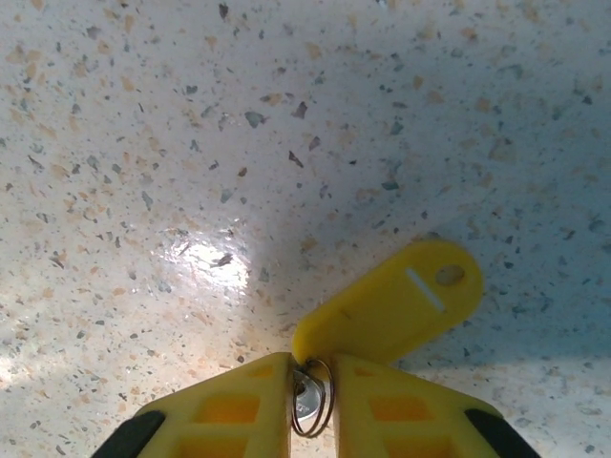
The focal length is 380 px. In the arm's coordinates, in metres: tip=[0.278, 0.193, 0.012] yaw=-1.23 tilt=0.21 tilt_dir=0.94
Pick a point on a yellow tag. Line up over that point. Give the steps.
Yellow tag: pixel (391, 307)
Where the gripper would land: (312, 371)
Offset right in the picture ~ 0.018 m
Offset up in the picture ~ 0.019 m
Picture right, in the arm's axes = (cos(yaw), sin(yaw)) = (cos(-1.23), sin(-1.23)) = (0.334, -0.942)
Picture up, in the arm's axes = (-sin(yaw), cos(yaw)) = (0.942, 0.334)
Move = offset right * picture right + offset up * picture up = 0.018 * (0.334, -0.942) + 0.019 * (0.942, 0.334) = (0.024, -0.011) m
Target = tip + move = (0.278, 0.193) + (0.024, -0.011) = (0.302, 0.182) m
Distance to move = sqrt(0.024**2 + (-0.011)**2) = 0.026 m
Lined up before moving (within 0.02 m)? 0.026 >= 0.02, so no
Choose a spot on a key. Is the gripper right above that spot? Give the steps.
Key: pixel (304, 409)
Where the gripper would land: (312, 371)
Offset right in the picture ~ -0.002 m
Offset up in the picture ~ -0.012 m
Picture right, in the arm's axes = (cos(yaw), sin(yaw)) = (cos(-1.23), sin(-1.23)) = (0.334, -0.942)
Picture up, in the arm's axes = (-sin(yaw), cos(yaw)) = (0.942, 0.334)
Move = offset right * picture right + offset up * picture up = -0.002 * (0.334, -0.942) + (-0.012) * (0.942, 0.334) = (-0.012, -0.002) m
Target = tip + move = (0.278, 0.193) + (-0.012, -0.002) = (0.266, 0.191) m
Distance to move = sqrt((-0.012)**2 + (-0.002)**2) = 0.012 m
Lined up (within 0.02 m)? 0.012 < 0.02, so yes
